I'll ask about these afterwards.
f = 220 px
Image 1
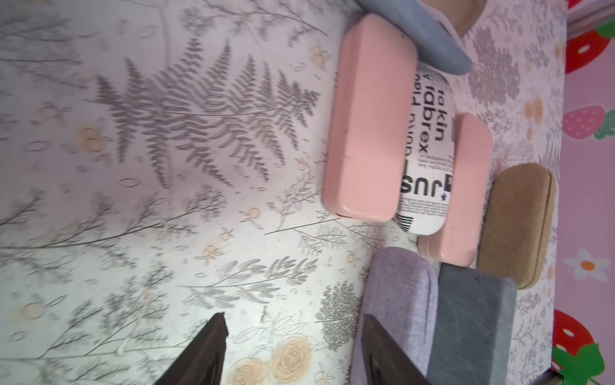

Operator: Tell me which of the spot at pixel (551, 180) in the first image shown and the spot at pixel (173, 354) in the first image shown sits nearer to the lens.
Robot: That's the spot at pixel (173, 354) in the first image shown.
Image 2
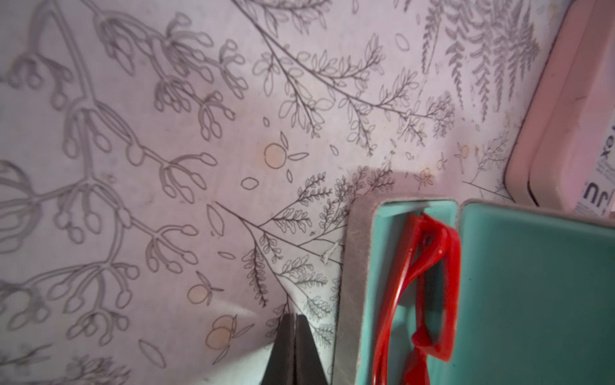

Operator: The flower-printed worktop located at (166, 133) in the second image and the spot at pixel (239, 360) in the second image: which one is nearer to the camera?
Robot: The flower-printed worktop located at (166, 133) in the second image is the nearer one.
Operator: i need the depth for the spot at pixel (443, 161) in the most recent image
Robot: It's 0.134 meters away.
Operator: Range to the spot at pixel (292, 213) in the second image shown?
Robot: 0.091 meters, roughly.
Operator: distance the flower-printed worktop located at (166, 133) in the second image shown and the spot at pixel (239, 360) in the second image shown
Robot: About 0.087 meters apart.
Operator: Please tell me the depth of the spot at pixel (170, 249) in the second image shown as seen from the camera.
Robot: 0.072 meters, roughly.
